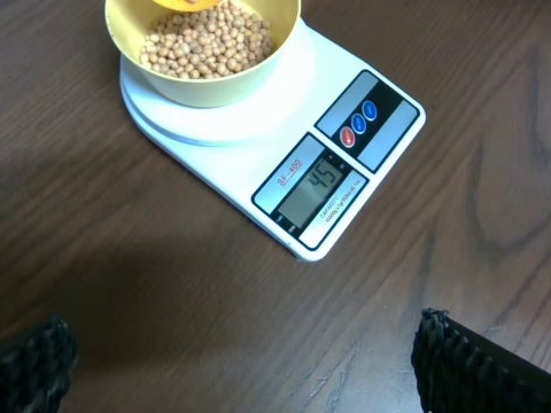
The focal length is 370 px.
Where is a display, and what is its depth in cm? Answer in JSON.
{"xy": [321, 178], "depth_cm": 25.6}
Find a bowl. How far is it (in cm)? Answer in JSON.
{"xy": [192, 92], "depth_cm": 22.2}
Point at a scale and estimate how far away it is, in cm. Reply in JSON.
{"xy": [296, 149], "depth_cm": 26.0}
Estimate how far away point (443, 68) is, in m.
0.312
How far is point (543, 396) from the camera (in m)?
0.059
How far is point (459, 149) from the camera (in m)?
0.285
